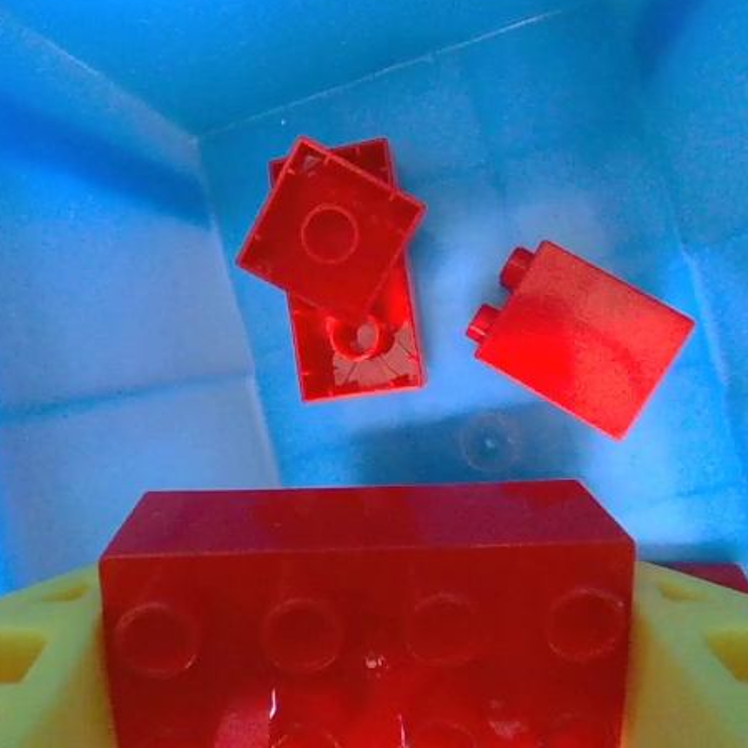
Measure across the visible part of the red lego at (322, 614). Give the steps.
Real span ≈ 6.0 cm
Endpoints: (104, 614), (628, 614)
Span in pixels = 628 − 104 = 524 px
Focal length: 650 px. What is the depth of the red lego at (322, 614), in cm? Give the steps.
Distance = focal length × real span / span in pixels = 650 × 6.0 / 524 = 7.4 cm
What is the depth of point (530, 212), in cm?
17.9
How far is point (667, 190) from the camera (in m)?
0.167
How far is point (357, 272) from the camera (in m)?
0.146
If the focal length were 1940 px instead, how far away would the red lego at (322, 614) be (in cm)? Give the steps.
Distance = focal length × real span / span in pixels = 1940 × 6.0 / 524 = 22.2 cm
